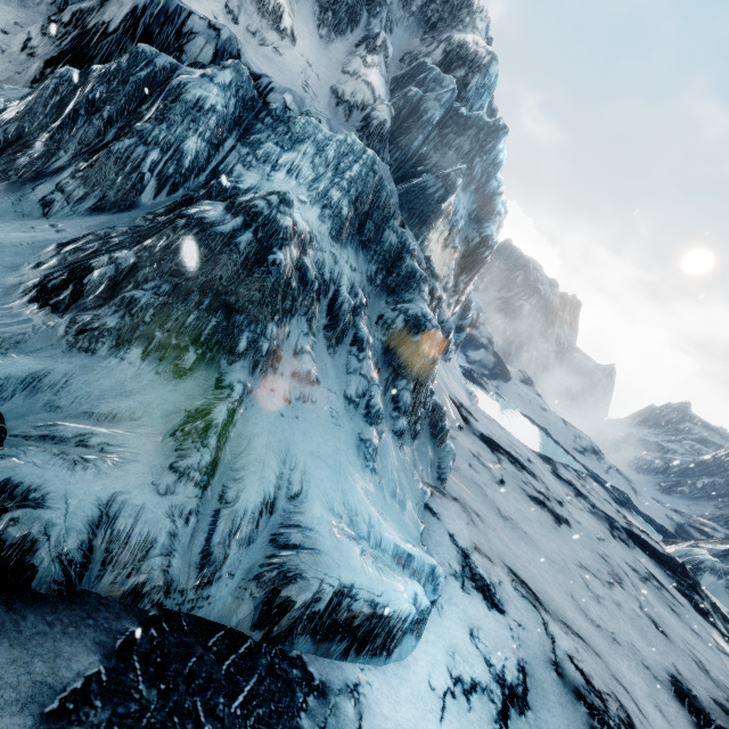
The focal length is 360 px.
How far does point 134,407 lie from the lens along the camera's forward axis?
13.2 feet

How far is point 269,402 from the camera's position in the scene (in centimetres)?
514

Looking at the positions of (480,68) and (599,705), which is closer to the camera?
(599,705)

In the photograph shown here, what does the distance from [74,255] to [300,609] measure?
16.7ft

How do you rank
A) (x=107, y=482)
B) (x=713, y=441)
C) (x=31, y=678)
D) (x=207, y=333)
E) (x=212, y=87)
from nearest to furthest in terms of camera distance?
(x=31, y=678)
(x=107, y=482)
(x=207, y=333)
(x=212, y=87)
(x=713, y=441)

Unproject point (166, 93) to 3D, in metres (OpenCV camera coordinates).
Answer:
(-3.28, -4.49, 6.05)

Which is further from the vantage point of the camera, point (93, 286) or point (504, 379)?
point (504, 379)

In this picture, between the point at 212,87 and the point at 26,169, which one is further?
the point at 212,87

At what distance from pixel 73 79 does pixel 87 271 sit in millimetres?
3913

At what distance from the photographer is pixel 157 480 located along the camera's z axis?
3449mm

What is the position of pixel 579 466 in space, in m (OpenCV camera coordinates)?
(24.00, 11.40, 40.75)

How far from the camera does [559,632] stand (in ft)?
22.5

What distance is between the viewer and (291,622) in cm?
355

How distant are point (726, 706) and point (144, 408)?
14.6 m

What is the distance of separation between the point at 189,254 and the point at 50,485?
2.93 meters

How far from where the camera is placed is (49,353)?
3.98 metres

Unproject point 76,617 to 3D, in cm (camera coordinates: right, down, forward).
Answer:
(-211, 186, 268)

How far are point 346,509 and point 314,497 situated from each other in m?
0.59

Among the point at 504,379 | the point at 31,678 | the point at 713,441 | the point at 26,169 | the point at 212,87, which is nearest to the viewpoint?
the point at 31,678

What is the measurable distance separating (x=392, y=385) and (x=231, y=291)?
13.5 feet

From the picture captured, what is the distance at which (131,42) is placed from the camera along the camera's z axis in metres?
6.54

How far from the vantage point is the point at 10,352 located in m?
3.84

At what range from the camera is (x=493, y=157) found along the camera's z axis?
2323cm
